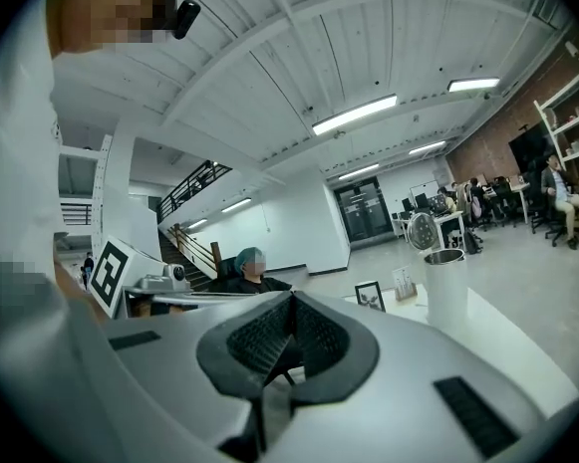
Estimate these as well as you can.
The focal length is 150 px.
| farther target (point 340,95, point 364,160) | point 364,160 |
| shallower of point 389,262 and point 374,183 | point 389,262 |
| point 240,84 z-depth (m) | 1.18 |
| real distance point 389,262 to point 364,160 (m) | 2.94 |
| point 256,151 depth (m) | 2.60 |
